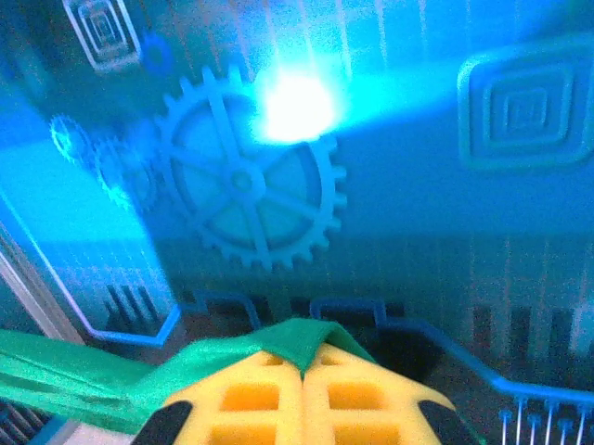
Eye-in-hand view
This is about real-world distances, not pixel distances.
the spot at pixel (86,235) to the spot at pixel (186,48) dist	42.2cm
depth of the spot at pixel (132,235)	62.5cm
the spot at pixel (78,144) distance from the spot at pixel (132,235)	16.8cm
far object the spot at pixel (353,198) vs the spot at pixel (78,144)	the spot at pixel (78,144)
distance camera to the spot at pixel (186,48)	42.1cm
depth to the spot at pixel (111,95)	48.9cm
the spot at pixel (523,318) z distance from camera	44.4cm
